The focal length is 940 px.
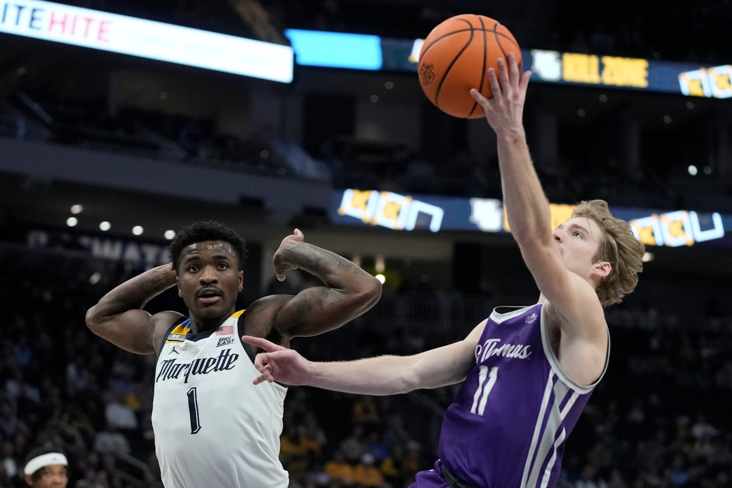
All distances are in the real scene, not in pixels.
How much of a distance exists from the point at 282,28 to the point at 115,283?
345 inches

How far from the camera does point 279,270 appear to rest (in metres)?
4.66

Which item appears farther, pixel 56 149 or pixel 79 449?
pixel 56 149

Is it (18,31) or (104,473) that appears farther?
(18,31)

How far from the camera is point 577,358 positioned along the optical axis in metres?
3.47

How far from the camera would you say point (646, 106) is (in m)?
30.4

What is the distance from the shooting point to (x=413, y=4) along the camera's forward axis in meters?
31.2

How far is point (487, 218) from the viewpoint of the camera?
82.9ft

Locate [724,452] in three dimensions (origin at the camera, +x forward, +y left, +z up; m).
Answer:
(20.95, -8.02, -4.66)

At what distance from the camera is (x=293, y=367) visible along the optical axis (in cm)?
345

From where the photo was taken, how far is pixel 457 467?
3.58m

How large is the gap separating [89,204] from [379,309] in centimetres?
783

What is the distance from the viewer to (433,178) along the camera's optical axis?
84.9 ft

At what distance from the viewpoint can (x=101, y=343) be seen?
18312 mm

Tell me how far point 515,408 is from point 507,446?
0.48ft

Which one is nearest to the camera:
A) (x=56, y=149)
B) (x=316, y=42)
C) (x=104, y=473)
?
(x=104, y=473)

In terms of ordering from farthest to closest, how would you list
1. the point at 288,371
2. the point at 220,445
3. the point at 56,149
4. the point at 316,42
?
1. the point at 316,42
2. the point at 56,149
3. the point at 220,445
4. the point at 288,371

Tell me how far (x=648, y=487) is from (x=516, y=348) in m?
17.2

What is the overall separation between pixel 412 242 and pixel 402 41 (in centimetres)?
597

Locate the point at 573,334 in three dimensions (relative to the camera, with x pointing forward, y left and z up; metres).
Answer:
(3.48, -0.77, -0.34)

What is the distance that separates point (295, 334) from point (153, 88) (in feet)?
78.9

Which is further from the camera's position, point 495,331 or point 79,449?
point 79,449

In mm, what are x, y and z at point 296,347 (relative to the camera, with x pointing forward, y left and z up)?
(21516, 1590, -2376)
